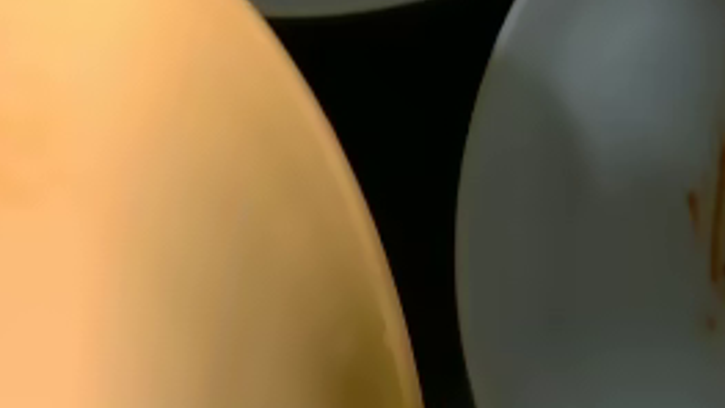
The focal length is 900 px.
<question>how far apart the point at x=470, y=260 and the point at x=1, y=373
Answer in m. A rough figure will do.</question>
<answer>Just about 0.07 m.</answer>
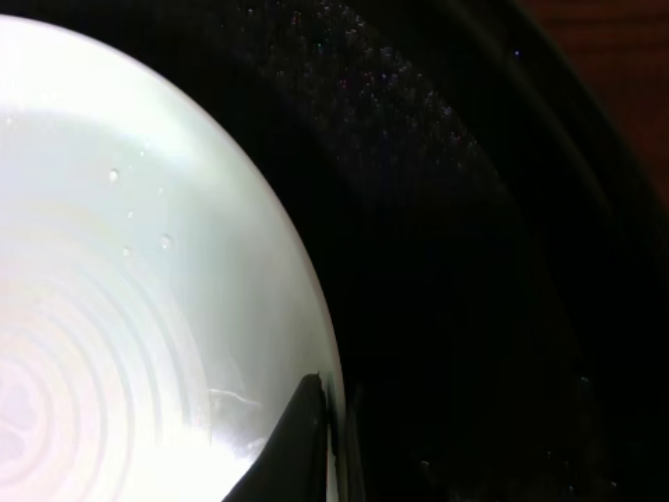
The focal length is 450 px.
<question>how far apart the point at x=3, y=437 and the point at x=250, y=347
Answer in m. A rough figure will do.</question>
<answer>Just about 0.07 m.</answer>
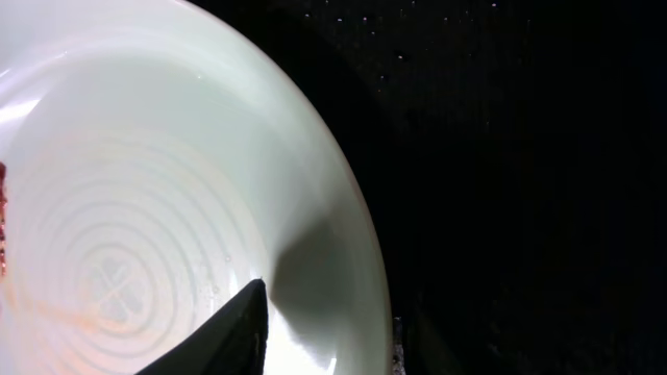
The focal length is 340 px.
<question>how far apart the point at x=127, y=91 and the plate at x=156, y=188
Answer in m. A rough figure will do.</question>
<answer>Just about 0.03 m.</answer>
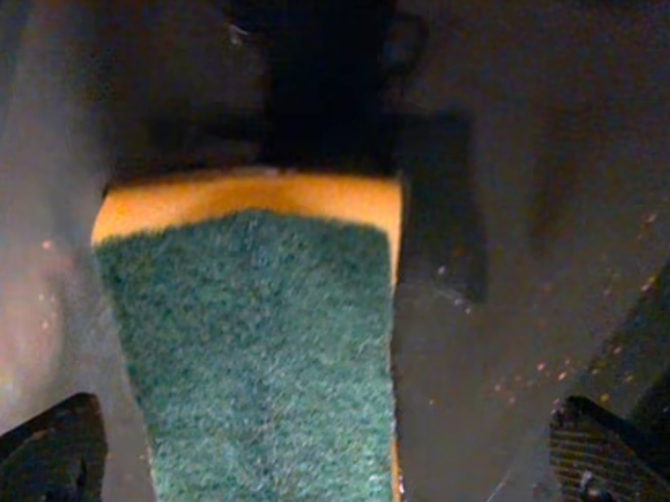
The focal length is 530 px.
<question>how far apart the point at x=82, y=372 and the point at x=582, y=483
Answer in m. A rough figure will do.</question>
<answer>Just about 0.11 m.</answer>
